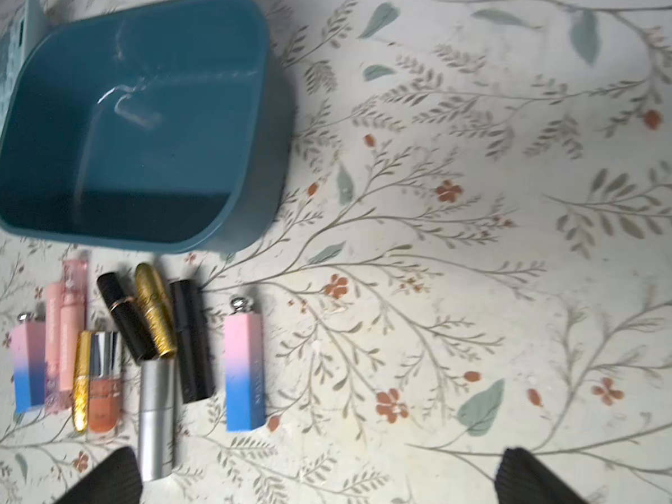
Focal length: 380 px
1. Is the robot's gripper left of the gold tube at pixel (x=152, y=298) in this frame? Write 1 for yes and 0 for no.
0
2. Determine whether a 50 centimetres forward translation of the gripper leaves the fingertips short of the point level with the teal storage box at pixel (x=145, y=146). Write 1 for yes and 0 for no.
0
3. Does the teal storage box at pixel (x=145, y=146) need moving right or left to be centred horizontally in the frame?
right
